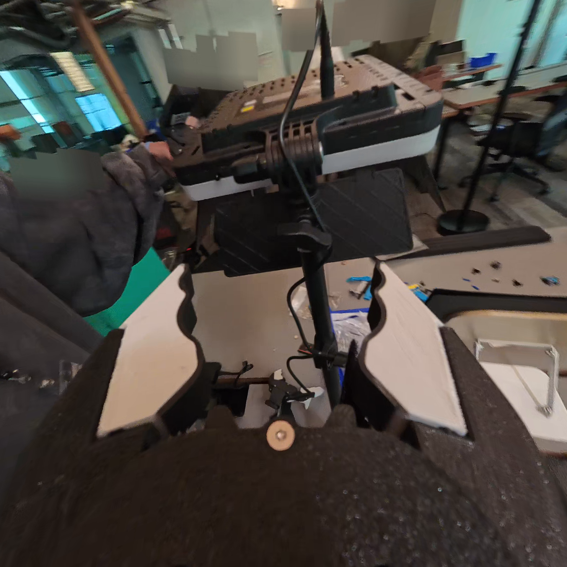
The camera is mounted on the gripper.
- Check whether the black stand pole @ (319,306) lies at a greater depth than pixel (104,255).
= No.
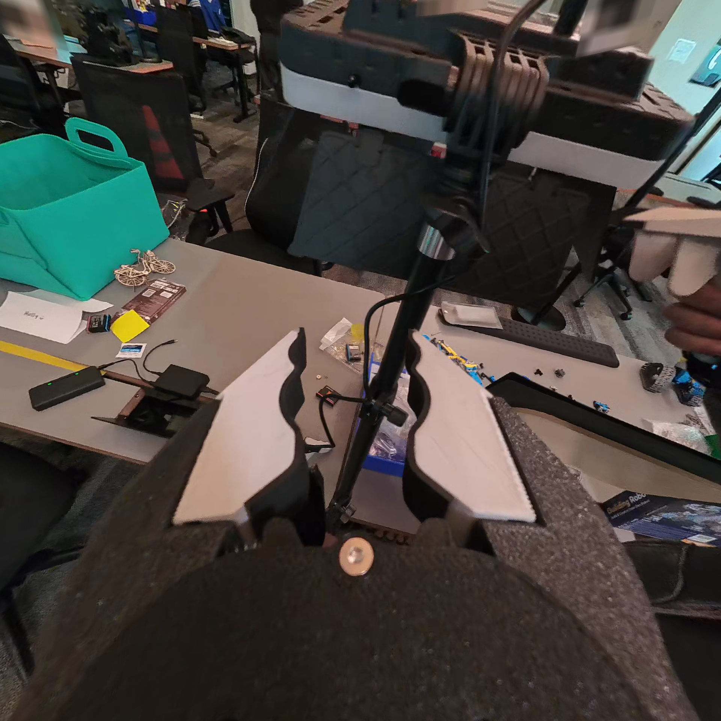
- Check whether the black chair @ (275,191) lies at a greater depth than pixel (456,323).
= Yes.
